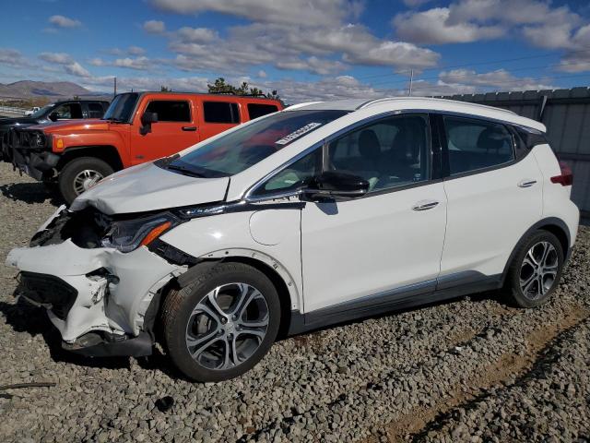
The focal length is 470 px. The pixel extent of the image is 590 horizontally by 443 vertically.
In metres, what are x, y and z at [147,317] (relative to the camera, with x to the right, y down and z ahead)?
(-0.83, 0.54, 2.61)

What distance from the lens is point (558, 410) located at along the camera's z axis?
105 inches

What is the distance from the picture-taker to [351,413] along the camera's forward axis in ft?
8.54

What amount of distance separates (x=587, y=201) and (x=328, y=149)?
8194mm

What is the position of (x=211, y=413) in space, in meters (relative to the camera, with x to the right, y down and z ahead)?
(-0.46, 1.06, 2.56)

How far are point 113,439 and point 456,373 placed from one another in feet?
6.97

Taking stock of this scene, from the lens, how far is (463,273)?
3.61 meters

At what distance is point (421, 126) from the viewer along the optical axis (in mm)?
3422

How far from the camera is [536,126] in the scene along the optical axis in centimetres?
404

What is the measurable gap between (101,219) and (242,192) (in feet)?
3.19

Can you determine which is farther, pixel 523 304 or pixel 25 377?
pixel 523 304

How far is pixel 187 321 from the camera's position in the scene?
264cm

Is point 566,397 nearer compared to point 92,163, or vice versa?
point 566,397

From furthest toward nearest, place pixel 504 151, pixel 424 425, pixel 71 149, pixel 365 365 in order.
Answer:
pixel 71 149, pixel 504 151, pixel 365 365, pixel 424 425

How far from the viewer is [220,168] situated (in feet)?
10.4

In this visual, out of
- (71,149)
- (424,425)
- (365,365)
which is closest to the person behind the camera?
(424,425)

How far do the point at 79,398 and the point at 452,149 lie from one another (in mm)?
2984

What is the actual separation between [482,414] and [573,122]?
27.9 ft

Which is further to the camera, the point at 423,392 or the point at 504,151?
the point at 504,151

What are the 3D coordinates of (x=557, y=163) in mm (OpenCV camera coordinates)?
(2266, -498, 4020)

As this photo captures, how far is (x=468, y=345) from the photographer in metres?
3.44

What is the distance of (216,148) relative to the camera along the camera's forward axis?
12.2 feet

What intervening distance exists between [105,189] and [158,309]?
100cm
